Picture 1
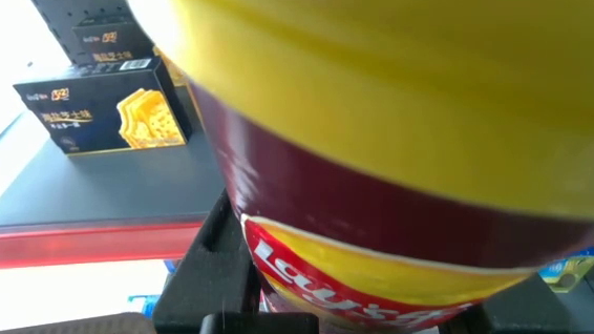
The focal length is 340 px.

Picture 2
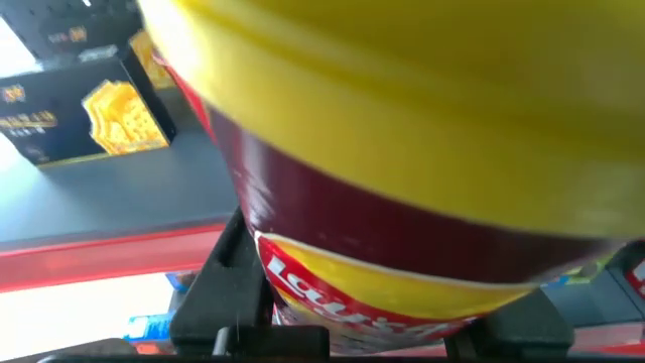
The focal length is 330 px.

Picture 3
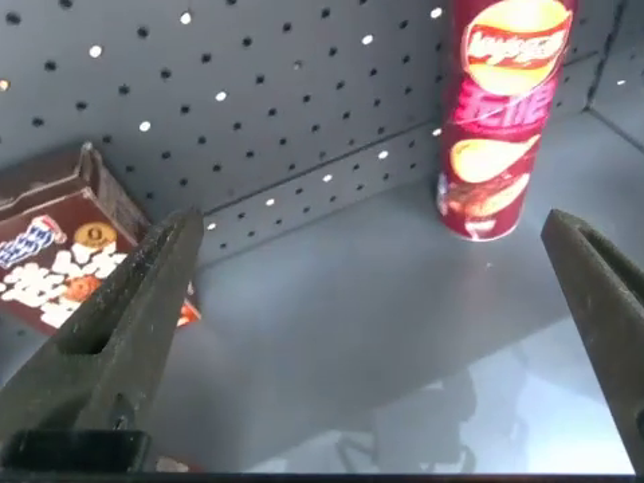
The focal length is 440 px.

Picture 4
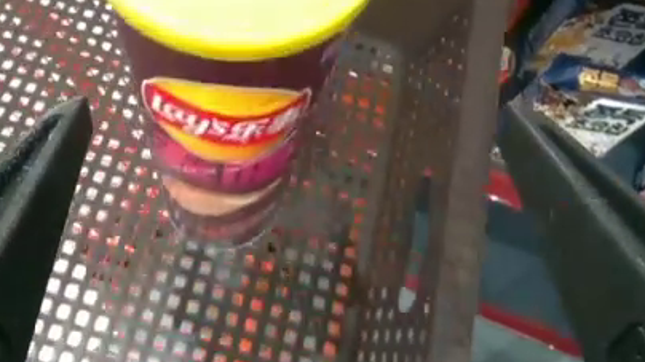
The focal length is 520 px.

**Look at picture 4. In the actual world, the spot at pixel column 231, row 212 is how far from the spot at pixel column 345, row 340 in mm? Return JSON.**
{"value_mm": 114}

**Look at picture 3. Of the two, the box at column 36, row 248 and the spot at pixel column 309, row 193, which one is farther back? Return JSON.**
{"value": "spot at pixel column 309, row 193"}

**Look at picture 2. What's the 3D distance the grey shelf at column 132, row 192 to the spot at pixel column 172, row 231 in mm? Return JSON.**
{"value_mm": 74}

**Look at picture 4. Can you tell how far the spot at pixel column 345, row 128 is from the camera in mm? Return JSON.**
{"value_mm": 350}

